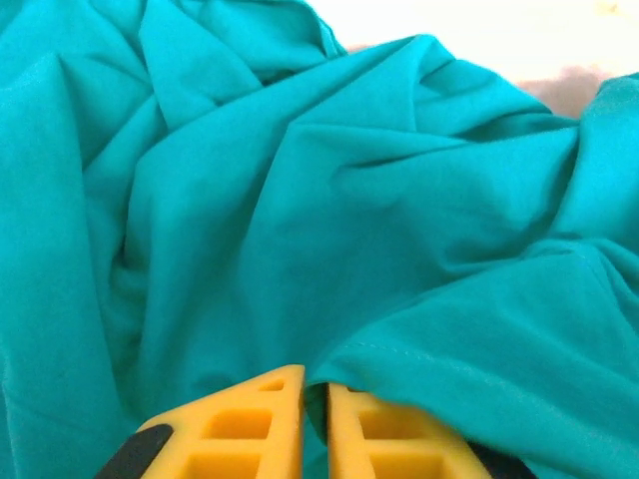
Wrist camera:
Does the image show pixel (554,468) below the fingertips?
Yes.
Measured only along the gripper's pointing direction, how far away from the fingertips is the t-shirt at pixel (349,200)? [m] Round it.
The t-shirt at pixel (349,200): 0.07 meters.
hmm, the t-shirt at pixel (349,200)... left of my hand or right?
Right.
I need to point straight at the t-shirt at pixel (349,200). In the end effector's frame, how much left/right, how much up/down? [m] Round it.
Shift 0.01 meters right and 0.02 meters up.
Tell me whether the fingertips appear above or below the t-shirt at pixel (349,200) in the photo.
The fingertips appear below the t-shirt at pixel (349,200) in the photo.
